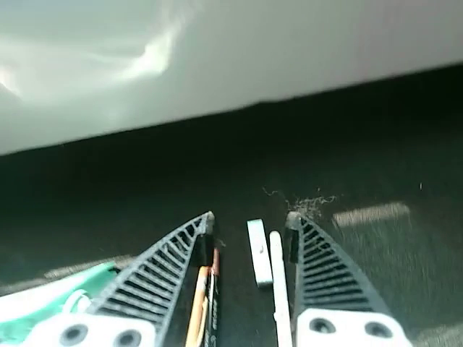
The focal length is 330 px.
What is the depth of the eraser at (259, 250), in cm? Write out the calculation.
Physical size: about 7.3 cm
Edge pixels: (254, 220), (265, 285)
Size in the image = sqrt((265 - 254)^2 + (285 - 220)^2) = 66 px
Distance from the camera = focal length * physical size / size in the image = 330 * 7.3 / 66 = 36.5 cm
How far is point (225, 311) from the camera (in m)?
0.32
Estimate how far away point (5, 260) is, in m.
0.38
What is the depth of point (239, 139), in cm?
46.0
